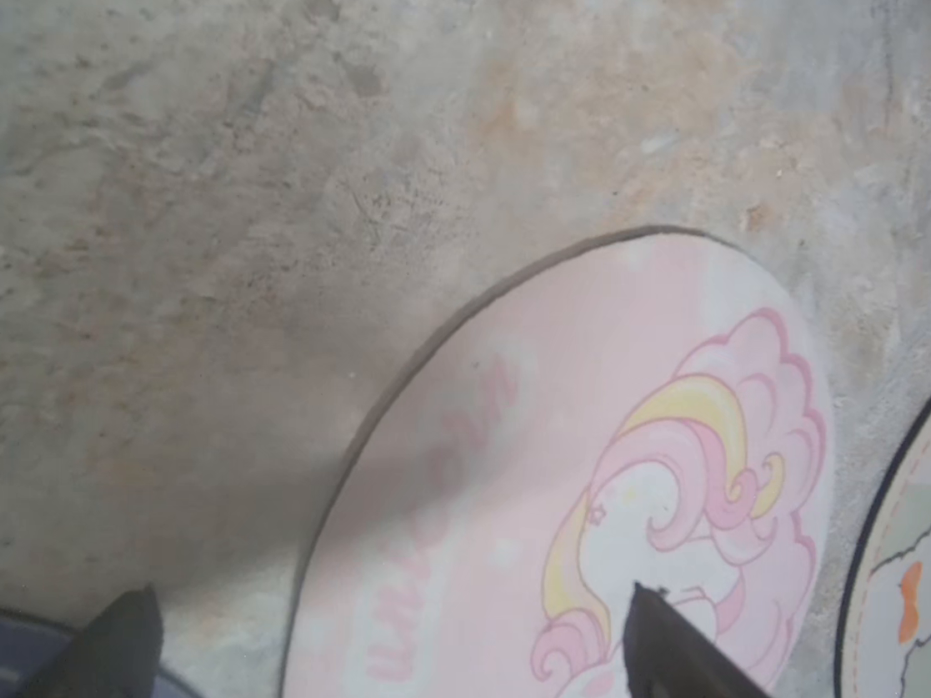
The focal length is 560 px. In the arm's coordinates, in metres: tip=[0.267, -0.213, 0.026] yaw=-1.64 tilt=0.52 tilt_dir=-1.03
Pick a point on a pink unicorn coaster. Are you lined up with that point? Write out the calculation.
Pink unicorn coaster: at (602, 447)
Spot straight below the gripper: (367, 542)
Gap right in the picture ≈ 0.059 m
Gap up in the picture ≈ 0.007 m
Picture right, in the arm's axes = (cos(yaw), sin(yaw)) = (cos(-1.64), sin(-1.64)) = (-0.069, -0.998)
Picture up, in the arm's axes = (-sin(yaw), cos(yaw)) = (0.998, -0.069)
Move = gap right × picture right + gap up × picture up = 0.059 × (-0.069, -0.998) + 0.007 × (0.998, -0.069) = (0.003, -0.059) m
Target = tip + move = (0.267, -0.213) + (0.003, -0.059) = (0.270, -0.272) m
Distance to move = √(0.003² + (-0.059)²) = 0.059 m
Lined up (within 0.02 m)? 0.059 ≥ 0.02, so no
